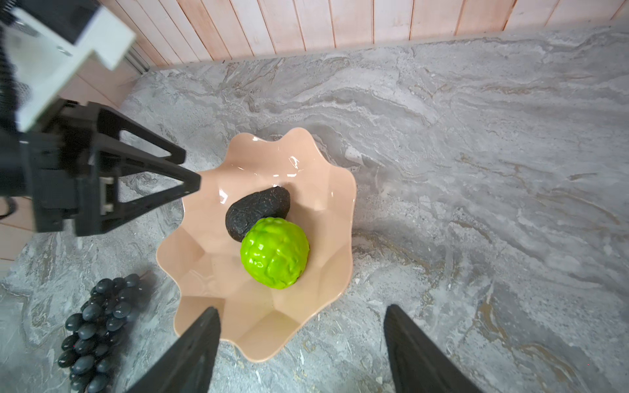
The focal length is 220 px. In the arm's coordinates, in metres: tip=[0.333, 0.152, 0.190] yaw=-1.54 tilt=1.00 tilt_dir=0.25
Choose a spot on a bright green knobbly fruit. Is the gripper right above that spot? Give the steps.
Bright green knobbly fruit: at (274, 253)
Where the gripper would land: (348, 317)
Offset right in the image ≈ -0.057 m
Offset up in the image ≈ 0.054 m
Image right, in the arm's axes = (cos(yaw), sin(yaw)) = (cos(-1.54), sin(-1.54)) = (0.031, -1.000)
Image up, in the arm's axes = (-sin(yaw), cos(yaw)) = (1.000, 0.031)
Move = offset right * image right + offset up * image up = -0.057 * (0.031, -1.000) + 0.054 * (1.000, 0.031) = (0.052, 0.059) m
Target = tip + move = (0.333, 0.152) + (0.052, 0.059) = (0.385, 0.211) m
Length of the move = sqrt(0.052^2 + 0.059^2) = 0.079 m
Lined up (within 0.02 m)? 0.079 >= 0.02, so no
